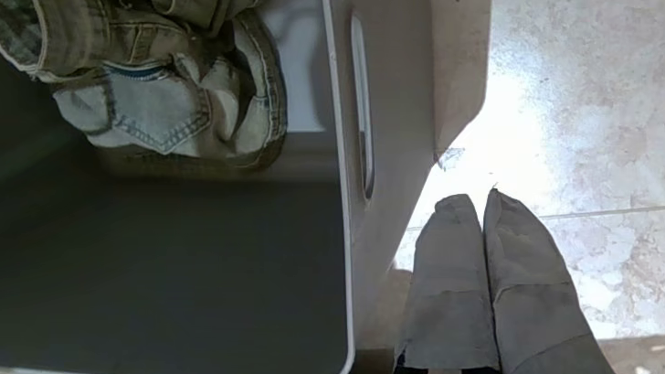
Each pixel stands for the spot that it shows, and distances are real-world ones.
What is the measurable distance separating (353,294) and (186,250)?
23.5cm

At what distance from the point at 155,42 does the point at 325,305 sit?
0.24 metres

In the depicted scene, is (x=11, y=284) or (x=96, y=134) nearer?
(x=11, y=284)

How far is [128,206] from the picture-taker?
545 mm

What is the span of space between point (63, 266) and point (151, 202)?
115mm

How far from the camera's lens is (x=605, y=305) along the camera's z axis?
52.8cm

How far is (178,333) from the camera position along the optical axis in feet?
1.11

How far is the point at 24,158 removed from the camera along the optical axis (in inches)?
22.06

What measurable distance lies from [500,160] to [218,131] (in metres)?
0.25

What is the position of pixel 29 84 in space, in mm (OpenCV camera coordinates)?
(-255, -85, 564)

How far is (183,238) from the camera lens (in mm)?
460

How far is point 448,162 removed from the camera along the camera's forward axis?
534 millimetres

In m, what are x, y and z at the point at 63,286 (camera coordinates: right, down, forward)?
(-0.172, 0.067, 0.414)

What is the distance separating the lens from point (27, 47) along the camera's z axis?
42.6cm

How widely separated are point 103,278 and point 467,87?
319 millimetres

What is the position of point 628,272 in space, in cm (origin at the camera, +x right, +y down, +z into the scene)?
(27.8, 7.9, 50.9)

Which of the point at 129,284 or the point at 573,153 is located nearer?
the point at 129,284

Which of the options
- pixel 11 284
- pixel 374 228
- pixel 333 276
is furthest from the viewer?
pixel 11 284

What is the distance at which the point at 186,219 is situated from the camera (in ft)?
1.64

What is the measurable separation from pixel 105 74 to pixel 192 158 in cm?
10.5

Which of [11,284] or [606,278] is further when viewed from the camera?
[606,278]

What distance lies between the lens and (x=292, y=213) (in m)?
0.48

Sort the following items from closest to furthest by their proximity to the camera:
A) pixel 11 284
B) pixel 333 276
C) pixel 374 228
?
1. pixel 374 228
2. pixel 333 276
3. pixel 11 284
